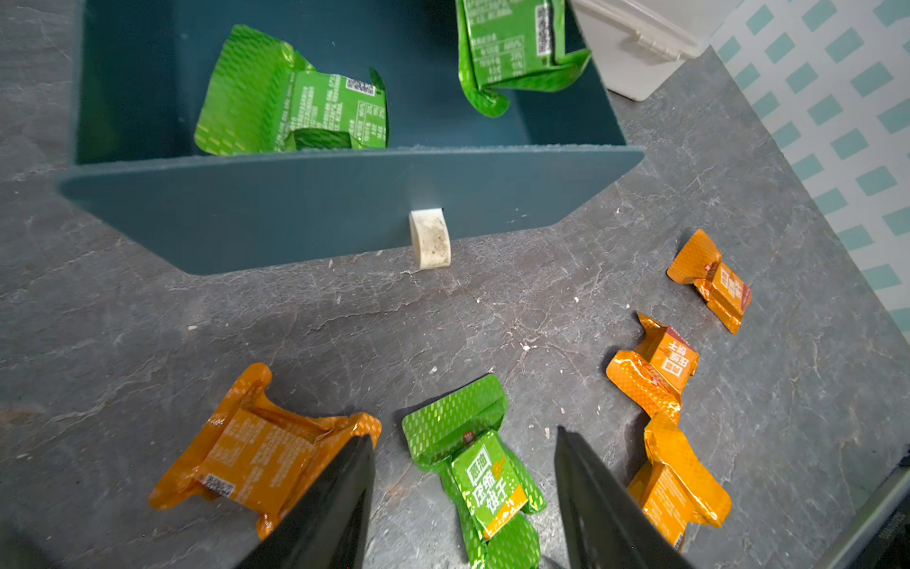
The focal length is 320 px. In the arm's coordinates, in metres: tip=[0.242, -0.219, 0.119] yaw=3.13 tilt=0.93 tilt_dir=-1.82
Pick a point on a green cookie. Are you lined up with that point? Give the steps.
Green cookie: at (484, 472)
Spot straight below the gripper: (406, 443)
Error right in the picture ~ 0.044 m
Error up in the picture ~ -0.013 m
Picture right, in the arm's axes = (cos(yaw), sin(yaw)) = (cos(3.13), sin(3.13)) = (-1.000, 0.012)
Picture up, in the arm's axes = (-sin(yaw), cos(yaw)) = (-0.012, -1.000)
Move = error right * picture right + error up * picture up = 0.044 * (-1.000, 0.012) + (-0.013) * (-0.012, -1.000) = (-0.044, 0.014) m
Goal = tip + move = (0.242, -0.219) + (-0.044, 0.014) = (0.198, -0.205) m
Length of the move = sqrt((-0.044)**2 + 0.014**2) = 0.046 m
Lined up (within 0.02 m)? 0.046 >= 0.02, so no
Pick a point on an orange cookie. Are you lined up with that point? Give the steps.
Orange cookie: at (255, 453)
Spot straight below the gripper: (406, 443)
Error right in the picture ~ -0.073 m
Error up in the picture ~ -0.003 m
Picture right, in the arm's axes = (cos(yaw), sin(yaw)) = (cos(3.13), sin(3.13)) = (-1.000, 0.012)
Picture up, in the arm's axes = (-sin(yaw), cos(yaw)) = (-0.012, -1.000)
Move = error right * picture right + error up * picture up = -0.073 * (-1.000, 0.012) + (-0.003) * (-0.012, -1.000) = (0.073, 0.002) m
Goal = tip + move = (0.242, -0.219) + (0.073, 0.002) = (0.315, -0.217) m
Length of the move = sqrt(0.073**2 + 0.002**2) = 0.073 m
Lined up (within 0.02 m)? 0.073 >= 0.02, so no
